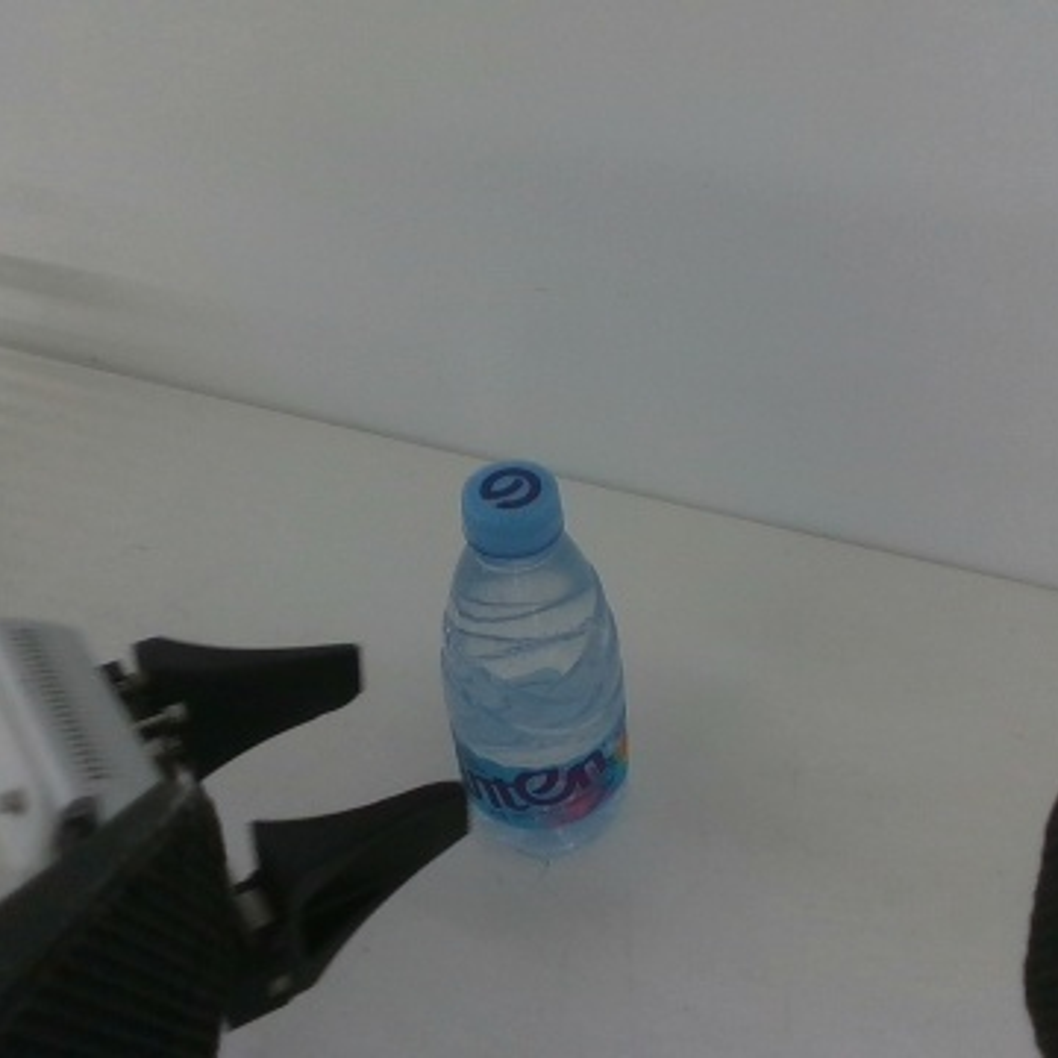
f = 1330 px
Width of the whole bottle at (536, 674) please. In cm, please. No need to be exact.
around 6 centimetres
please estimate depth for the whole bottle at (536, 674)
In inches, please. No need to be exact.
around 17 inches
